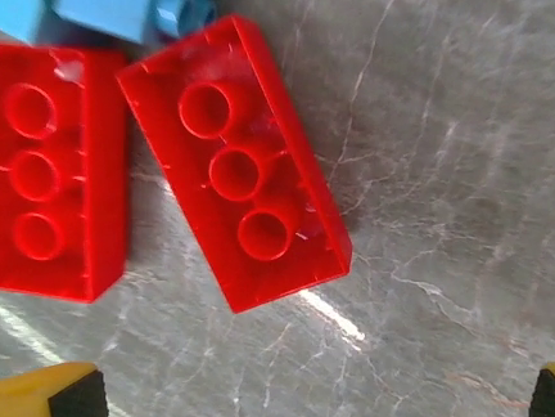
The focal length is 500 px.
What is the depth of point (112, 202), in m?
0.132
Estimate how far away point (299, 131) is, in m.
0.126
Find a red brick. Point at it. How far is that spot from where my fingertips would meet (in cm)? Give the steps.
Where the fingertips would meet: pixel (318, 385), depth ≈ 9.3 cm
Red brick: pixel (235, 179), depth ≈ 12.1 cm
Ahead = object depth - fingertip depth = 12.1 - 9.3 = 2.8 cm
Right of the fingertips ≈ -2.0 cm
Down from the fingertips ≈ -3.9 cm
Distance = √(ahead² + right² + down²) = √(2.8² + (-2.0)² + (-3.9)²) = 5.2 cm
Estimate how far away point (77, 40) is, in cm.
11.8
